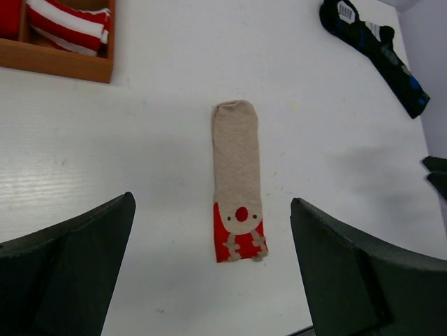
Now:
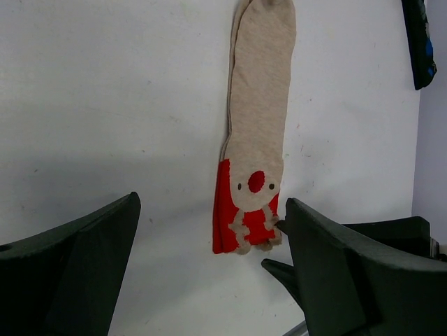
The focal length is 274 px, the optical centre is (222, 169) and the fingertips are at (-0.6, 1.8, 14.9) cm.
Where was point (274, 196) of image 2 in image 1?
[259, 223]
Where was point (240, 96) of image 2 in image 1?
[220, 164]
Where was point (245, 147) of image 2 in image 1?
[228, 193]
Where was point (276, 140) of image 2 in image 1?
[252, 186]
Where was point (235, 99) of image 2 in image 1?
[217, 166]
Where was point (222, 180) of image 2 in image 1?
[215, 215]
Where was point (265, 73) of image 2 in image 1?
[238, 146]
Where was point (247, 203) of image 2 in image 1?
[237, 229]
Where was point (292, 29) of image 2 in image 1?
[253, 115]
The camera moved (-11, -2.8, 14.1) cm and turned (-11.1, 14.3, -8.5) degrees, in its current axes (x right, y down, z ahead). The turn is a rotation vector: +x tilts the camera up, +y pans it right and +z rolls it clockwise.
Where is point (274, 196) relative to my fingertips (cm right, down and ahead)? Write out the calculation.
Same point in image 1: (259, 223)
Lens distortion: small
Corrected for the turn = (259, 223) rotated by (11.1, -14.3, 8.5) degrees = (186, 169)
Shift in x = 186 - 274 = -88 px
Pixels from centre = 186 - 222 = -36 px
Depth = (focal length * move right - pixels from centre * move ahead) / shift = (274 * (-11) - (-36) * 14.1) / (-88) = (-3014 - (-507.6)) / (-88) = -2506.4 / (-88) = 28.5 cm
Right of the camera = (x - centre x) * depth / focal length = (274 - 222) * 28.5 / 274 = 5.4 cm
Down from the camera = (y - centre y) * depth / focal length = (196 - 169) * 28.5 / 274 = 2.8 cm
Offset = (right, down, depth) - fingertips = (5.4, 2.8, 28.5) - (-0.6, 1.8, 14.9) = (6.0, 1.0, 13.6) cm
If I closed now, would that point be between the fingertips? no
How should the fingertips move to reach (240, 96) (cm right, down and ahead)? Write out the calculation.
Same point in image 1: (220, 164)
Lens distortion: small
Corrected for the turn = (220, 164) rotated by (11.1, -14.3, 8.5) degrees = (154, 103)
Shift in x = 154 - 240 = -86 px
Pixels from centre = 154 - 222 = -68 px
Depth = (focal length * move right - pixels from centre * move ahead) / shift = (274 * (-11) - (-68) * 14.1) / (-86) = (-3014 - (-958.8)) / (-86) = -2055.2 / (-86) = 23.9 cm
Right of the camera = (x - centre x) * depth / focal length = (240 - 222) * 23.9 / 274 = 1.6 cm
Down from the camera = (y - centre y) * depth / focal length = (96 - 169) * 23.9 / 274 = -6.4 cm
Offset = (right, down, depth) - fingertips = (1.6, -6.4, 23.9) - (-0.6, 1.8, 14.9) = (2.2, -8.2, 9.0) cm
If I closed now, would that point be between the fingertips? no
